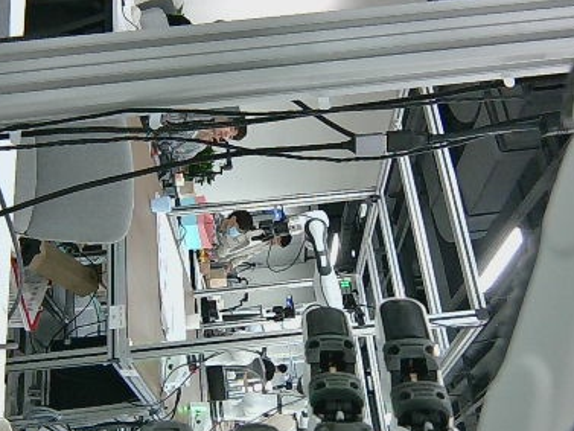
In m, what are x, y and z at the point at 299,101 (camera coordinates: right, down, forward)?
(0.010, -0.092, 0.576)

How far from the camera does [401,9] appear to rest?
0.549 m

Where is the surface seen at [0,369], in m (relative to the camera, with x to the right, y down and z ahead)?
(-0.456, 0.245, 1.104)

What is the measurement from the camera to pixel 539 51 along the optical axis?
0.544 meters

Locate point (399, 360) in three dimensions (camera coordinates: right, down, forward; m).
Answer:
(0.042, 0.055, 0.265)

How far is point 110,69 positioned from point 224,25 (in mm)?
92

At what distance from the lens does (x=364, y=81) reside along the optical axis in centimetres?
54.2

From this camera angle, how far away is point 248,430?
23.6cm

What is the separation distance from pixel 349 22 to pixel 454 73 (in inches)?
3.50

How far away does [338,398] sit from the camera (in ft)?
0.810

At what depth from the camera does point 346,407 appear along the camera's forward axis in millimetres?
246

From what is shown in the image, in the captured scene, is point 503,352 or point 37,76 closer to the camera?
point 503,352

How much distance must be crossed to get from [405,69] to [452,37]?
43 mm

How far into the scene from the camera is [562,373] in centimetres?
7.8

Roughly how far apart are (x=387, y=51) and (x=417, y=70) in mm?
28

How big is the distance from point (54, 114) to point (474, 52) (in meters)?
0.318

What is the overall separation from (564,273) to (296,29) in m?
0.481

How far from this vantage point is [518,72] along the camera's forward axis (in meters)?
0.553

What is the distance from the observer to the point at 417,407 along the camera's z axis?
24.8cm
